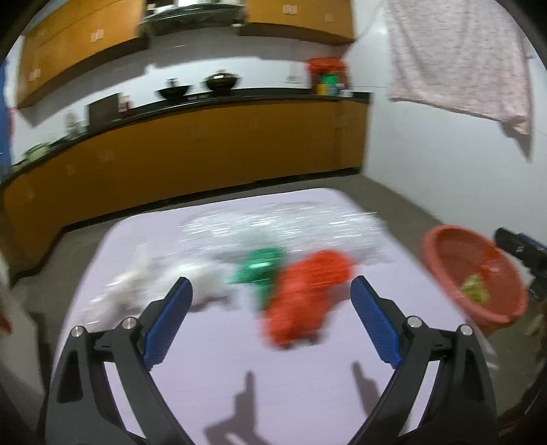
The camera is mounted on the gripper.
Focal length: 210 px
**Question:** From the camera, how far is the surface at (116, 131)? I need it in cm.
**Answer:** 109.0 centimeters.

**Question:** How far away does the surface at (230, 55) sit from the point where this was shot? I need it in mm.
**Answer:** 1491 millimeters.

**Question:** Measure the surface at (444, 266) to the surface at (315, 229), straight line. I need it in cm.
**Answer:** 37.9 centimeters.

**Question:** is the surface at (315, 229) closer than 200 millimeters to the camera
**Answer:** No.

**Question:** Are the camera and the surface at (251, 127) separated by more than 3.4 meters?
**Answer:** No.

